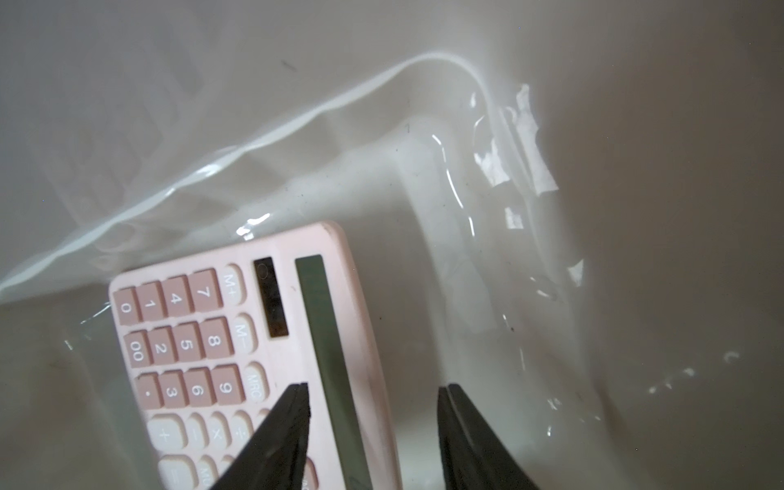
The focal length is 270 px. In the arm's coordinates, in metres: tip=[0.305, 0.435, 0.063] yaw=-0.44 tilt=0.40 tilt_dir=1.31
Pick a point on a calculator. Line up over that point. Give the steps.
Calculator: pixel (238, 320)
Going straight down, the gripper lands at: (382, 381)
Gap right in the image ≈ -0.066 m
Gap up in the image ≈ 0.016 m
Image right, in the arm's axes = (cos(yaw), sin(yaw)) = (cos(-0.44), sin(-0.44)) = (0.905, -0.426)
Image up, in the arm's axes = (-sin(yaw), cos(yaw)) = (0.426, 0.905)
Move = gap right × image right + gap up × image up = -0.066 × (0.905, -0.426) + 0.016 × (0.426, 0.905) = (-0.053, 0.043) m
New position = tip + move = (0.305, 0.435) + (-0.053, 0.043) = (0.252, 0.478) m
Distance to move = √((-0.053)² + 0.043²) = 0.068 m
Already lined up (within 0.02 m)? 0.068 ≥ 0.02, so no
